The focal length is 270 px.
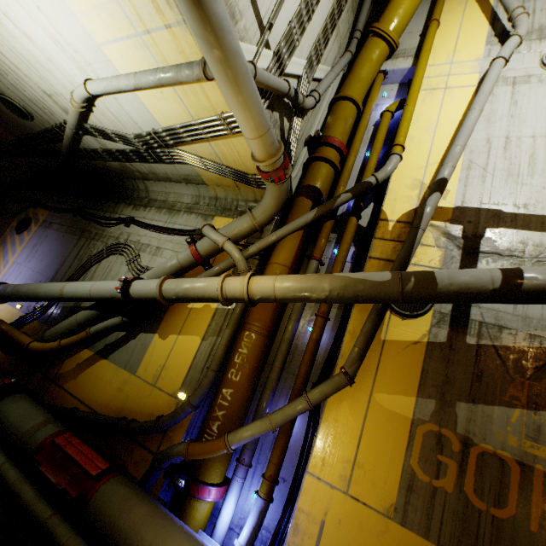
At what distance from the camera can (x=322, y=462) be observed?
4.45 metres

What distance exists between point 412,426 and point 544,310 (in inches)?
110

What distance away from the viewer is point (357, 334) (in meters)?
5.09

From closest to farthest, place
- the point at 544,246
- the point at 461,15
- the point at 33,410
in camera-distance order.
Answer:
the point at 544,246
the point at 33,410
the point at 461,15

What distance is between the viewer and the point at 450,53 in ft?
23.9

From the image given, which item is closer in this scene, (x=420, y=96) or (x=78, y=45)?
(x=78, y=45)

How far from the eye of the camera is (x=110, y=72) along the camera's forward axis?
5.17m

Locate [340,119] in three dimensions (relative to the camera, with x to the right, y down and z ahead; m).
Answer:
(1.81, -4.08, 7.28)

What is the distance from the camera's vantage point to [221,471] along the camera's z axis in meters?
4.90

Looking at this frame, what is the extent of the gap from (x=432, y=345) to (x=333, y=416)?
2.09 meters

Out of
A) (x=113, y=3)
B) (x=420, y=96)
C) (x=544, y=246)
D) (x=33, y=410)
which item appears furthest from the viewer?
(x=420, y=96)

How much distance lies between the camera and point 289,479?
489 cm

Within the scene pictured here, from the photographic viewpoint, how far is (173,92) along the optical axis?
507 cm

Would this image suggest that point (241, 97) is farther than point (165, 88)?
No

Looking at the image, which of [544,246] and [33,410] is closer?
[544,246]

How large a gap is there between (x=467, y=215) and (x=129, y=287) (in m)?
7.07

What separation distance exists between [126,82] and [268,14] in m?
2.81

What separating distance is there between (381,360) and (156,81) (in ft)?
20.2

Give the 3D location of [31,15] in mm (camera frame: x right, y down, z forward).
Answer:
(-4107, -4383, 4652)

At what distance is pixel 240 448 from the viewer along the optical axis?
17.6ft

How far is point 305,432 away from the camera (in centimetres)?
503

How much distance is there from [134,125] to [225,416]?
671 cm

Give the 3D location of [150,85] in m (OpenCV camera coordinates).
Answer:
(-2.13, -3.26, 4.75)
